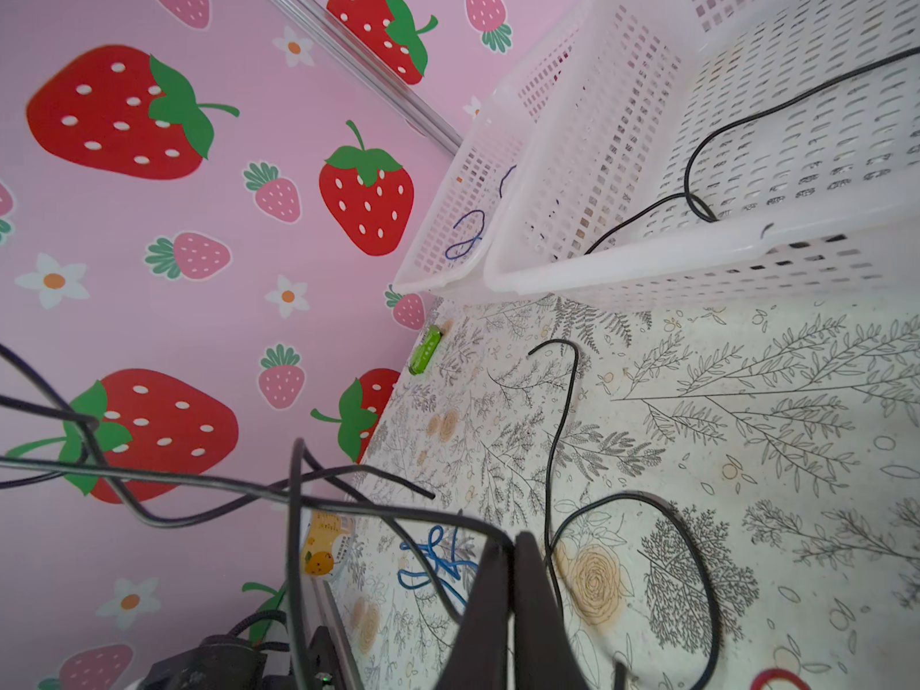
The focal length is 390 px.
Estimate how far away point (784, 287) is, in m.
0.18
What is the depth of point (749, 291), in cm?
19.9
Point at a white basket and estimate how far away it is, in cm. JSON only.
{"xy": [824, 223], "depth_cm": 10.8}
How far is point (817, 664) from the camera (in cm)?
14.5
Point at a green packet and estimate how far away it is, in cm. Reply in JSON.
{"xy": [422, 355], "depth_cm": 59.3}
